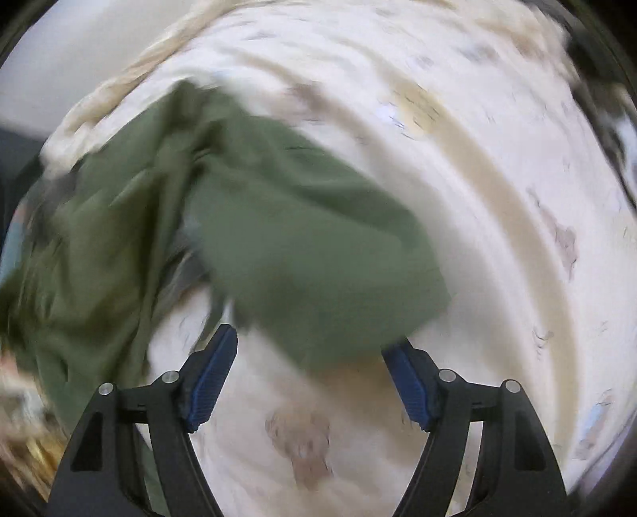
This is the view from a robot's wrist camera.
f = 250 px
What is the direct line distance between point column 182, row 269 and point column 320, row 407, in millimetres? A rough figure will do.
141

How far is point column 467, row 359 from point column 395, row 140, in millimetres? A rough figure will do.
142

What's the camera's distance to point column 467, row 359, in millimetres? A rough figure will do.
106

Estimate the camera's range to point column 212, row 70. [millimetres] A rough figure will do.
294

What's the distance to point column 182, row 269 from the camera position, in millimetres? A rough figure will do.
169

